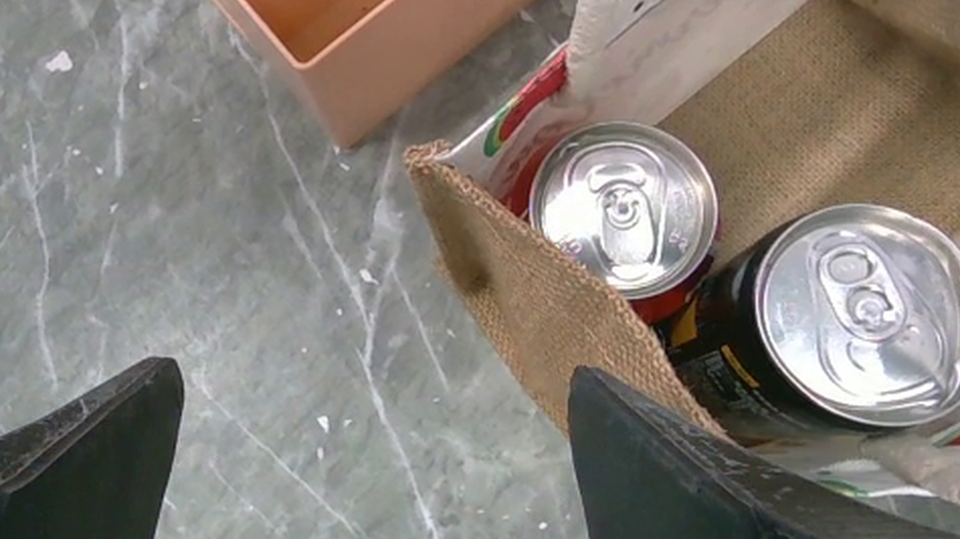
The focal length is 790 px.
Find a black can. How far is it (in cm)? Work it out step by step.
Location: (841, 328)
Opposite edges: (802, 218), (842, 432)
Apparent size = sqrt((842 - 802)^2 + (432 - 218)^2) = 218 px
Physical size ≈ 5.3 cm
Depth = focal length * physical size / apparent size = 790 * 5.3 / 218 = 19.2 cm
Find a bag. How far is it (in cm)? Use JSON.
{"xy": [874, 87], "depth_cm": 33.5}
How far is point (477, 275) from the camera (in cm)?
30.8
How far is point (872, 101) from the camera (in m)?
0.334
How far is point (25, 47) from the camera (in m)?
0.394
